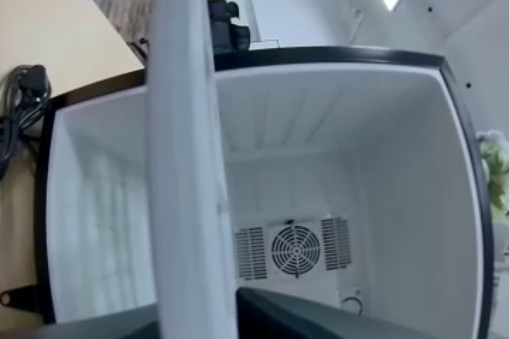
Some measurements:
> would the fan grille @ (294,246) be more than 3.5 centimetres across
yes
> Find the distance between the fan grille @ (294,246) and the camera. Use cm.
Maybe 33.1 centimetres.
